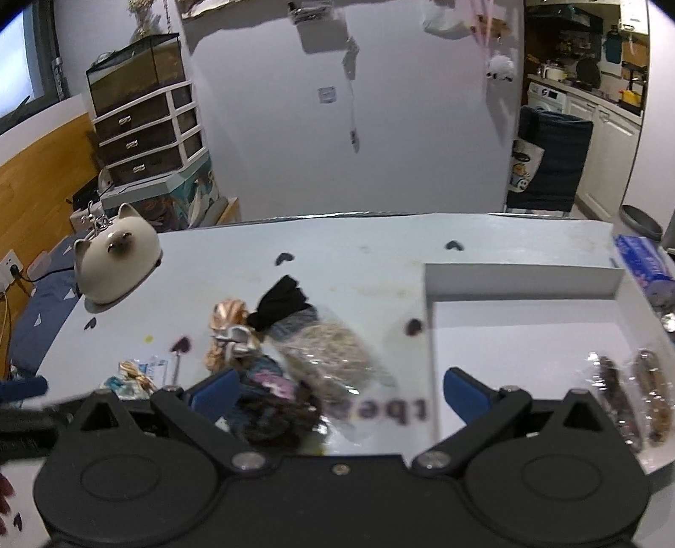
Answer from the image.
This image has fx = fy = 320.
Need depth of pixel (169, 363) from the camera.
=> 348 mm.
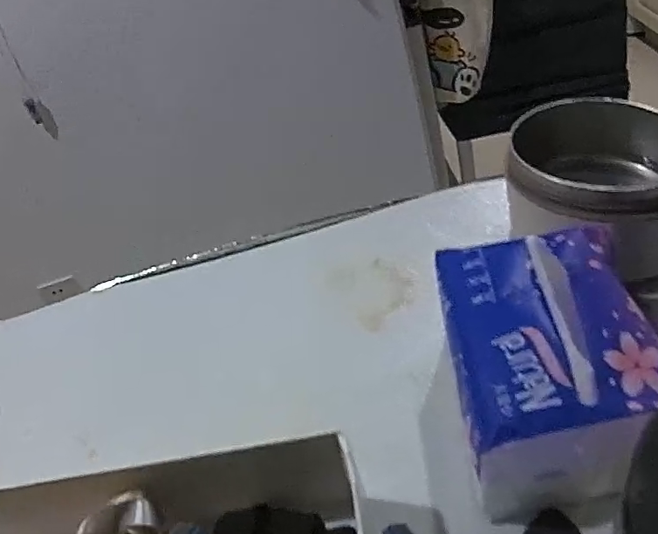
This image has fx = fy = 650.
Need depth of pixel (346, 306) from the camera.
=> 379 mm.
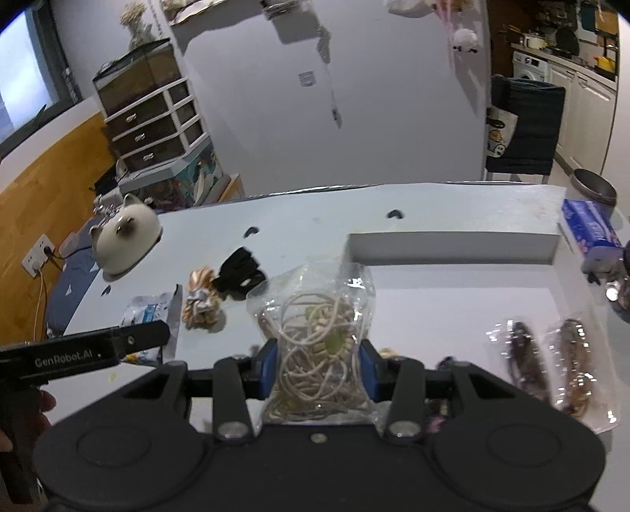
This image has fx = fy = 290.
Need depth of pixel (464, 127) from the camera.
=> 963 mm.
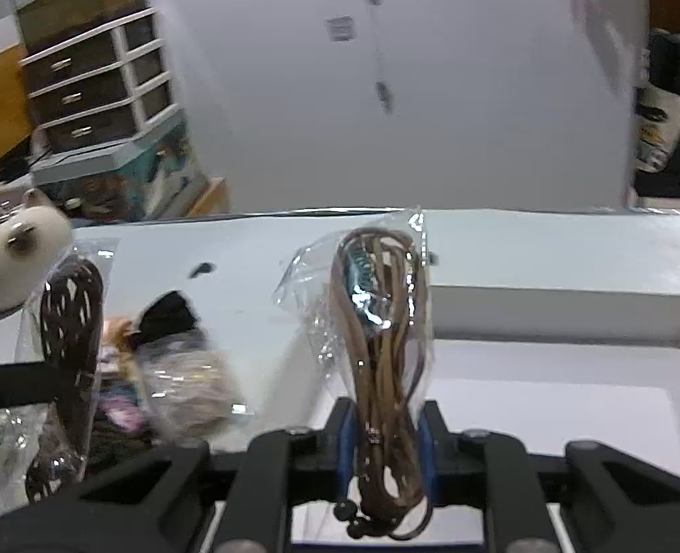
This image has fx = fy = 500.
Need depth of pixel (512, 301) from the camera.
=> 392 mm.
